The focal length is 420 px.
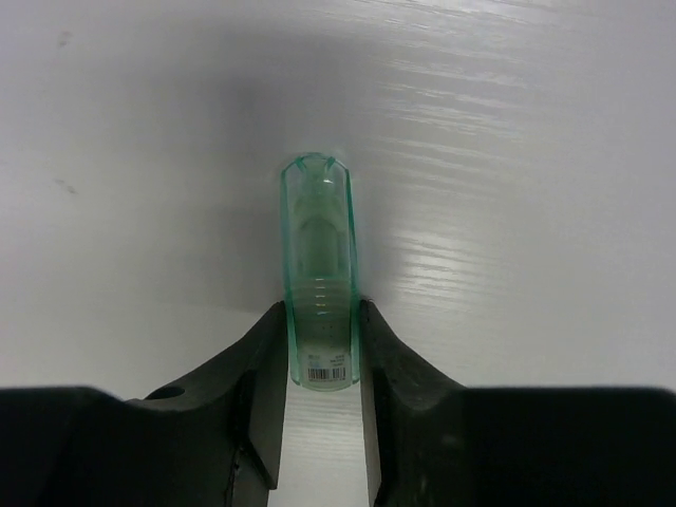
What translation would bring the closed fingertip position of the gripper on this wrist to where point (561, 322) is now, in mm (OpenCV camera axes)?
(87, 5, 5)

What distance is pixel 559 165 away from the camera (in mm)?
127

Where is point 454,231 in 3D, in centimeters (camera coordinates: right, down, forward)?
(3.8, -0.8, 13.7)

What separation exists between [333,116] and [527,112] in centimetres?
5.6

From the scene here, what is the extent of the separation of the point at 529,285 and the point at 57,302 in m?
0.171

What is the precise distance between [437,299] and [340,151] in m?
0.063

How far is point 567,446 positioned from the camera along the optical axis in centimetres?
3.0

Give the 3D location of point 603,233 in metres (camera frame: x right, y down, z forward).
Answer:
(0.088, -0.008, 0.137)

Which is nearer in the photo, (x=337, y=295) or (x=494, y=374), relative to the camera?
(x=337, y=295)

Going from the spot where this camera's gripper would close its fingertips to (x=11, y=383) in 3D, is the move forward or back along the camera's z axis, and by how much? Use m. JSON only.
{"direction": "forward", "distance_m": 0.022}

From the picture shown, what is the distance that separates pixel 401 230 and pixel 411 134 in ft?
0.101

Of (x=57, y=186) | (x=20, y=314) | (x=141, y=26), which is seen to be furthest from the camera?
(x=20, y=314)

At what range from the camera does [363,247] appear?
14.0 centimetres

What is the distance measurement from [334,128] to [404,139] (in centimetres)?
2.1

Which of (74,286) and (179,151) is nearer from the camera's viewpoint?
(179,151)

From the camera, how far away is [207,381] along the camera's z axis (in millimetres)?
79

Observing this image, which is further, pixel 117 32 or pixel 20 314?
pixel 20 314

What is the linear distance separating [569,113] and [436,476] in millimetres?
116

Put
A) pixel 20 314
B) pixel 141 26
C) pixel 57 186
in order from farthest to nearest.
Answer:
pixel 20 314 > pixel 57 186 > pixel 141 26

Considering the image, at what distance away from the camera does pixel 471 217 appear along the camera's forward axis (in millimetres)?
135

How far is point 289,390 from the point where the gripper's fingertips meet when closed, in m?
0.043

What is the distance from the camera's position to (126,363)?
0.165 metres

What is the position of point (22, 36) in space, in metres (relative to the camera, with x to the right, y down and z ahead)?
(-0.087, -0.060, 0.113)

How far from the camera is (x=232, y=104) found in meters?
0.120

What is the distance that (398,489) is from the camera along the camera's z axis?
62 millimetres

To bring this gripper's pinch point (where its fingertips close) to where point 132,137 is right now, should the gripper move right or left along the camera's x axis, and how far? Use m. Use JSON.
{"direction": "left", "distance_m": 0.058}

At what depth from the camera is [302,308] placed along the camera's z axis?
5.39 inches
